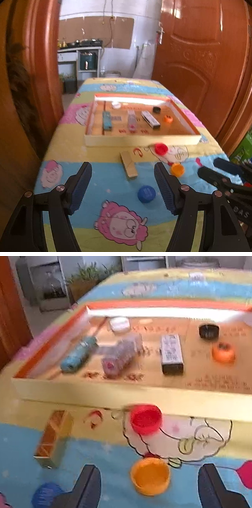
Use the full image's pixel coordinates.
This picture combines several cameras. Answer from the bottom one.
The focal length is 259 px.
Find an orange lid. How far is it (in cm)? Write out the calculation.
Pixel: (149, 476)
Opposite edges: (133, 484), (169, 468)
Size in the image = √((169 - 133)² + (484 - 468)²) = 39 px
True size ≈ 3.1 cm
Depth = focal length · true size / size in the image = 259 · 3.1 / 39 = 20.6 cm
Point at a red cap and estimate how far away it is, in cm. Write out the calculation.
Pixel: (145, 419)
Opposite edges: (129, 421), (162, 419)
Size in the image = √((162 - 129)² + (421 - 419)²) = 33 px
True size ≈ 3.1 cm
Depth = focal length · true size / size in the image = 259 · 3.1 / 33 = 24.3 cm
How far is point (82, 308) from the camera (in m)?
0.422
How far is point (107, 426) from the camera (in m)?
0.252
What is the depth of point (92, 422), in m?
0.257
